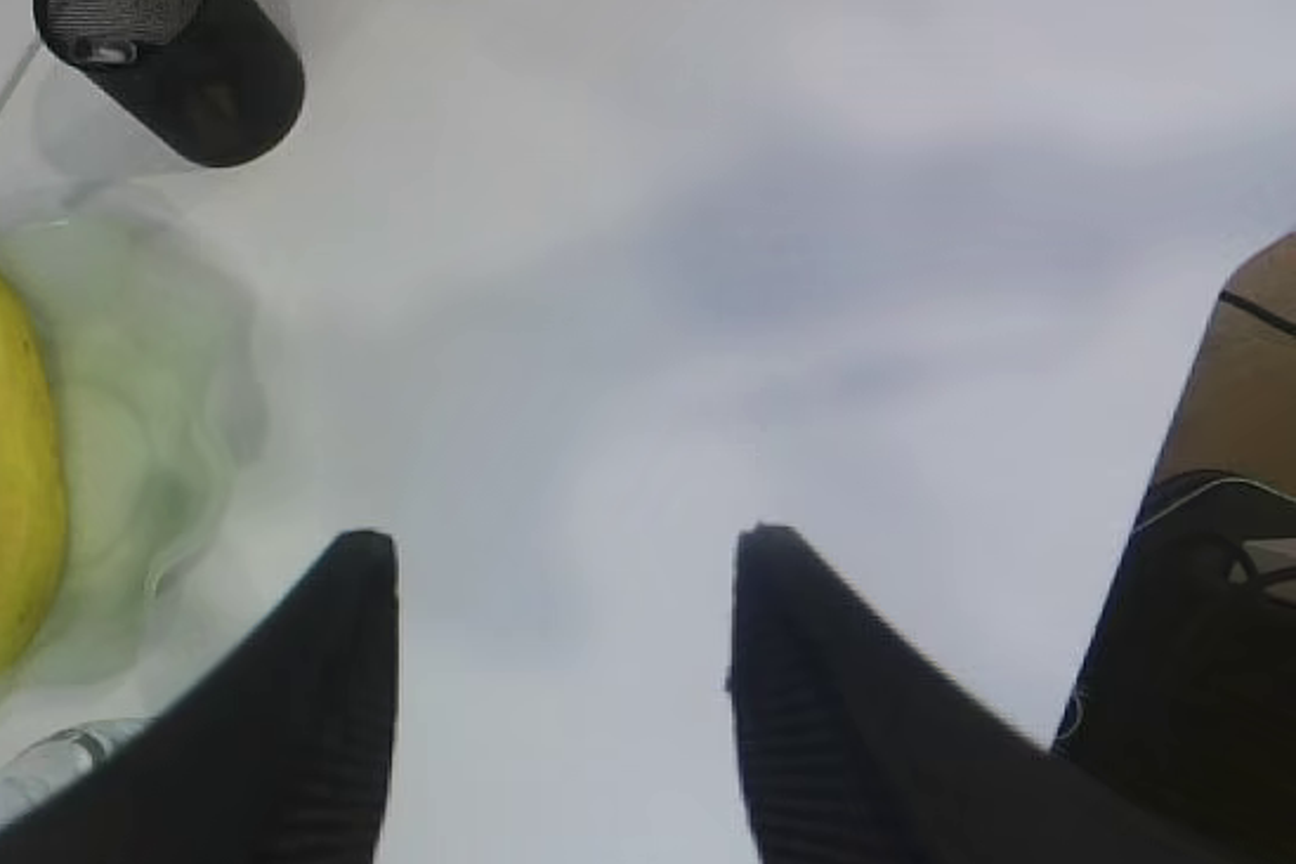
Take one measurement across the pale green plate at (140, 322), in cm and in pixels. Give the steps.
Actual span ~ 19.8 cm
Opposite edges: (15, 227), (15, 683)
Span in pixels = 683 - 227 = 456 px
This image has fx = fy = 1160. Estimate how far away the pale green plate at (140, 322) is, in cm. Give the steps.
Distance = focal length * actual span / span in pixels = 1160 * 19.8 / 456 = 50.4 cm
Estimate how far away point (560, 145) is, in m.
0.55
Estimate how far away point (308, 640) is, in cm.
9.3
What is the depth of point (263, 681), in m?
0.09
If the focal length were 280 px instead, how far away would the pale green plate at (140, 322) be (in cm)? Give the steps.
Distance = focal length * actual span / span in pixels = 280 * 19.8 / 456 = 12.2 cm
